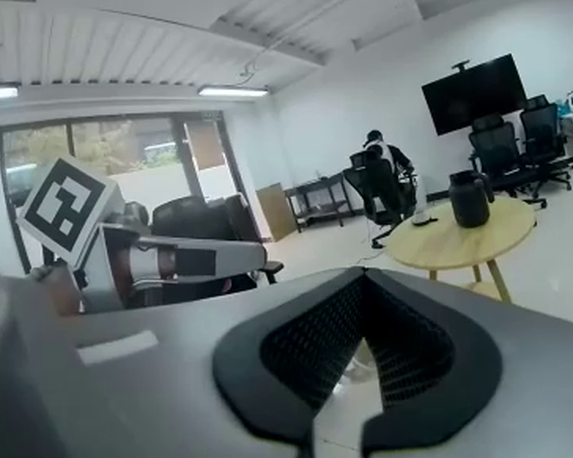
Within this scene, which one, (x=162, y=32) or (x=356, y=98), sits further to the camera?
(x=356, y=98)

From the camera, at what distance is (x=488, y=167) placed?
5.800 ft

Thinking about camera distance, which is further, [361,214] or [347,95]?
[361,214]

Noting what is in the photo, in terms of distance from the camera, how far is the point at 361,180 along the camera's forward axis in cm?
222.3

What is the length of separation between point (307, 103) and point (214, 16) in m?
2.629

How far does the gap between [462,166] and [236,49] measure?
3.590 meters

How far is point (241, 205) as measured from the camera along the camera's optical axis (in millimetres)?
3129

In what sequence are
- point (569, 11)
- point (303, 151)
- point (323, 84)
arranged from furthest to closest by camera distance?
point (303, 151) > point (323, 84) > point (569, 11)

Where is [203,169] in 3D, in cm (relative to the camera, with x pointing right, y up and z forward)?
(-146.8, 97.3, 419.6)

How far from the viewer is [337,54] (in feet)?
10.464

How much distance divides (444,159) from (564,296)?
256.2 centimetres

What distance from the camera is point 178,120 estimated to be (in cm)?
388.8

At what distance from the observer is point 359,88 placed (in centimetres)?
318.4

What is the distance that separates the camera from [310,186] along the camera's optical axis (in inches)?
171.67

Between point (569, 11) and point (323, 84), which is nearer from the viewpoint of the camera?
point (569, 11)

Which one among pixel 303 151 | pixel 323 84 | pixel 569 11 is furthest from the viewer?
pixel 303 151

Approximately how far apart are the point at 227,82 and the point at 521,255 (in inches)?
183.22

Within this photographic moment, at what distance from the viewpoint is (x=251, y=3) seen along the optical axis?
182.1cm

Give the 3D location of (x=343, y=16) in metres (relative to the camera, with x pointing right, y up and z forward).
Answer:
(0.557, 2.713, 2.234)

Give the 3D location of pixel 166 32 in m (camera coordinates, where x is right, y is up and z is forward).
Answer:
(-1.461, 1.913, 2.014)

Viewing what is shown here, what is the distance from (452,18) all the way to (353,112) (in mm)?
2147

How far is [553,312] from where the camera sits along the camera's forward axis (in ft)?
2.547

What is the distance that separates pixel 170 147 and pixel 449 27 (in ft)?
15.422
